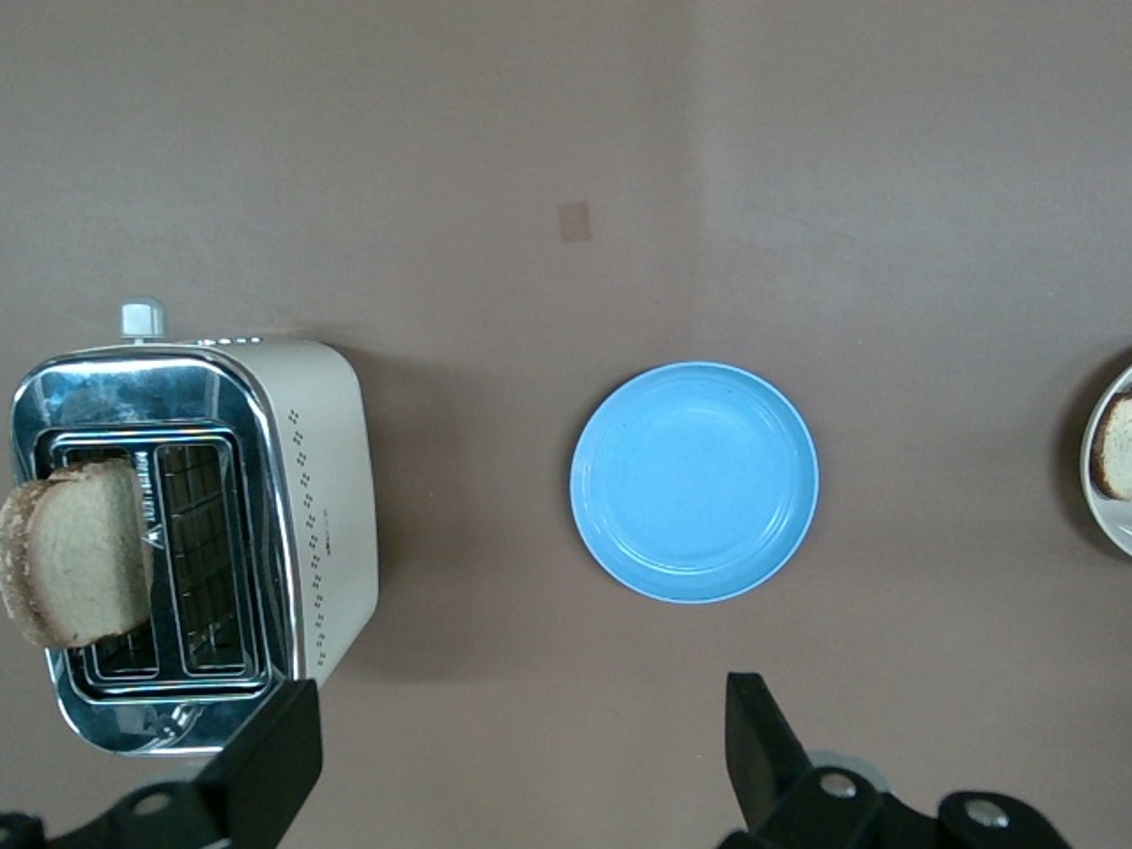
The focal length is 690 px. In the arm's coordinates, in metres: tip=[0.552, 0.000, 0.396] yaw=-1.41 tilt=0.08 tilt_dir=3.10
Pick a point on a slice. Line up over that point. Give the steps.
Slice: at (76, 561)
Spot straight below the gripper: (567, 425)
Offset right in the image ~ -0.264 m
Offset up in the image ~ -0.039 m
Image right, in the arm's axes = (cos(yaw), sin(yaw)) = (cos(-1.41), sin(-1.41)) = (0.160, -0.987)
Image up, in the arm's axes = (-sin(yaw), cos(yaw)) = (0.987, 0.160)
Move = offset right * image right + offset up * image up = -0.264 * (0.160, -0.987) + (-0.039) * (0.987, 0.160) = (-0.081, 0.254) m
New position = tip + move = (0.552, 0.000) + (-0.081, 0.254) = (0.471, 0.254) m
Length of the move = sqrt((-0.081)**2 + 0.254**2) = 0.267 m
Lined up to begin with (within 0.02 m)? 0.267 >= 0.02, so no
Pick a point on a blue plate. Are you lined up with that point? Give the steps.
Blue plate: at (694, 476)
Spot straight below the gripper: (567, 425)
Offset right in the image ~ 0.102 m
Offset up in the image ~ -0.044 m
Image right, in the arm's axes = (cos(yaw), sin(yaw)) = (cos(-1.41), sin(-1.41)) = (0.160, -0.987)
Image up, in the arm's axes = (-sin(yaw), cos(yaw)) = (0.987, 0.160)
Move = offset right * image right + offset up * image up = 0.102 * (0.160, -0.987) + (-0.044) * (0.987, 0.160) = (-0.027, -0.108) m
New position = tip + move = (0.552, 0.000) + (-0.027, -0.108) = (0.525, -0.108) m
Length of the move = sqrt((-0.027)**2 + (-0.108)**2) = 0.111 m
Lined up (within 0.02 m)? 0.111 >= 0.02, so no
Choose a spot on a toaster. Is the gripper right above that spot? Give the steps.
Toaster: at (241, 434)
Spot straight below the gripper: (567, 425)
Offset right in the image ~ -0.178 m
Offset up in the image ~ 0.026 m
Image right, in the arm's axes = (cos(yaw), sin(yaw)) = (cos(-1.41), sin(-1.41)) = (0.160, -0.987)
Image up, in the arm's axes = (-sin(yaw), cos(yaw)) = (0.987, 0.160)
Move = offset right * image right + offset up * image up = -0.178 * (0.160, -0.987) + 0.026 * (0.987, 0.160) = (-0.003, 0.180) m
New position = tip + move = (0.552, 0.000) + (-0.003, 0.180) = (0.549, 0.180) m
Length of the move = sqrt((-0.003)**2 + 0.180**2) = 0.180 m
Lined up (within 0.02 m)? 0.180 >= 0.02, so no
